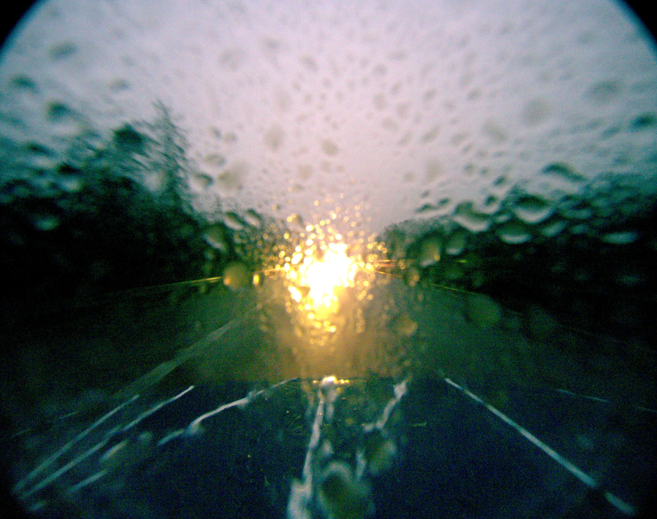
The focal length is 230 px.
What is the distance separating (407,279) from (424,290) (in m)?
5.65

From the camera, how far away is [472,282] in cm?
1232

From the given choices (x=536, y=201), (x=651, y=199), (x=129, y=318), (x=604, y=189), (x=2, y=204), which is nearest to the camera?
(x=129, y=318)

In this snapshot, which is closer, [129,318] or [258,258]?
[129,318]

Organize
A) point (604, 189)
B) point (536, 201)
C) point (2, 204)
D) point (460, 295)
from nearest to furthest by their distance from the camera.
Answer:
point (460, 295) < point (2, 204) < point (604, 189) < point (536, 201)

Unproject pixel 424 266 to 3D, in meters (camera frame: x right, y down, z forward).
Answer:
(7.00, 0.31, 17.03)

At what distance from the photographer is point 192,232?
32.6 m

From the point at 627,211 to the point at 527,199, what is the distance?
102ft

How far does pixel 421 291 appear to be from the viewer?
38.1 feet

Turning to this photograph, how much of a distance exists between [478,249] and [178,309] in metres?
57.1

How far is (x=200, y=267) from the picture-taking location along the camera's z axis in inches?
784

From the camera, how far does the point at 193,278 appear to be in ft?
62.0

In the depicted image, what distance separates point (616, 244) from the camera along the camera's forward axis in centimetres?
3006

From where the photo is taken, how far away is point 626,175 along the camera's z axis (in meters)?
55.4

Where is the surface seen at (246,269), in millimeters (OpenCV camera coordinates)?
(-11607, 980, 32166)

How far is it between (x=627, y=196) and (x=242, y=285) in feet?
180

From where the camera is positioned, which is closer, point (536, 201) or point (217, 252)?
point (217, 252)

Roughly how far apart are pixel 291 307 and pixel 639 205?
179 ft

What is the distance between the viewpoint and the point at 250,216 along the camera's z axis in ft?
180

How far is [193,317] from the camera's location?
7.27 metres

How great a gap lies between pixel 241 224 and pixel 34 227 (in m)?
31.4

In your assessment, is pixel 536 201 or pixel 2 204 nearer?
pixel 2 204

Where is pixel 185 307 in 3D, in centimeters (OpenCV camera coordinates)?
(-577, 180, 920)
